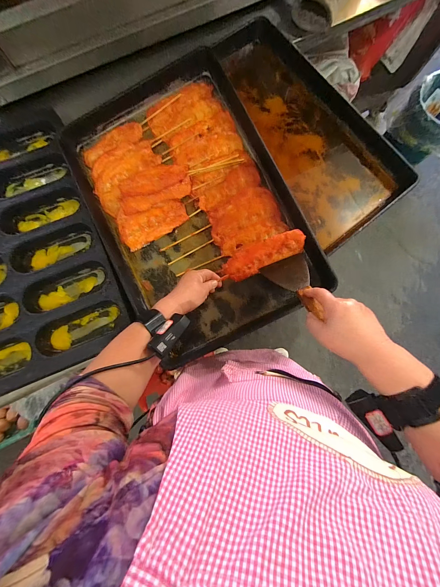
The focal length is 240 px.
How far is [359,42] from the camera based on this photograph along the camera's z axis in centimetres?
116.5

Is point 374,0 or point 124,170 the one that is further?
point 374,0

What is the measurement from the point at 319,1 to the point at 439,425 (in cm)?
106.0

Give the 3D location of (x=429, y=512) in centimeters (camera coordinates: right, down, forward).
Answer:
(15.8, 16.6, 18.4)

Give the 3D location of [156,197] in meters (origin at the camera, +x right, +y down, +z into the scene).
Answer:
(-0.143, -0.214, 0.545)

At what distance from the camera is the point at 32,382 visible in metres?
0.510

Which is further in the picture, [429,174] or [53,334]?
[429,174]

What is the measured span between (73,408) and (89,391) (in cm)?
3.0

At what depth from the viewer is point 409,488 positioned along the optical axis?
0.659 feet

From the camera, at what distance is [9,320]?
0.540 m

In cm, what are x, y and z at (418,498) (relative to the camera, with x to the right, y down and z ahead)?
(15.8, 16.3, 19.3)

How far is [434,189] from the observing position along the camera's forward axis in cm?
141.4

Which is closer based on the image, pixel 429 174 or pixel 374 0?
pixel 374 0

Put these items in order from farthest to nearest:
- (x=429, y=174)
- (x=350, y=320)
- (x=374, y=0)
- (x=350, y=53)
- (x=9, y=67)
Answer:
(x=429, y=174) → (x=350, y=53) → (x=374, y=0) → (x=9, y=67) → (x=350, y=320)

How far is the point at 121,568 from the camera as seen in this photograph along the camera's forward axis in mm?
137

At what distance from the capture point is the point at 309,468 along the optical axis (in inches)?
7.67

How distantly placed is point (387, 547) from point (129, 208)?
0.615m

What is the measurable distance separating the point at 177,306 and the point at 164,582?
1.067ft

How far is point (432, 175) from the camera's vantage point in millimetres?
1419

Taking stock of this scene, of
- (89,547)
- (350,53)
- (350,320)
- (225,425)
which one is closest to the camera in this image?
(89,547)

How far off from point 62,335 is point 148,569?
0.517 metres

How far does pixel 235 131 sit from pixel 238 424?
593 millimetres

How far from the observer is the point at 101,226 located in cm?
55.1
